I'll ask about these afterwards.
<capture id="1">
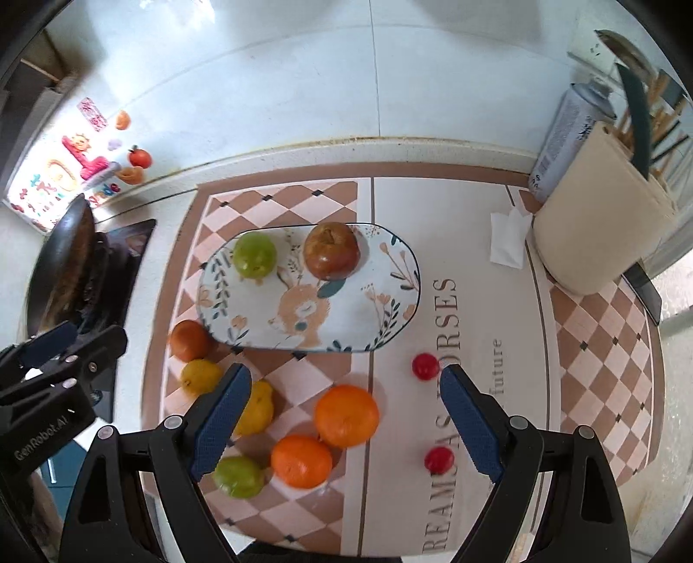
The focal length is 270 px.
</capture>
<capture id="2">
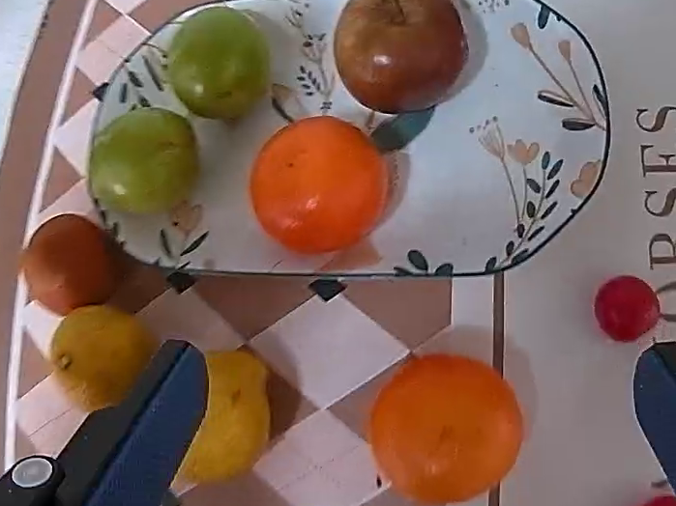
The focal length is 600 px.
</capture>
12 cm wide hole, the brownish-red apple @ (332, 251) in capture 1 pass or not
Yes.

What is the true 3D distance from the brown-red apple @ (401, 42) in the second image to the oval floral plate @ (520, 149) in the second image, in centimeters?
About 7.9 cm, straight-line.

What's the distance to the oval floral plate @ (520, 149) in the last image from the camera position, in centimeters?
It's roughly 28.9 cm from the lens.

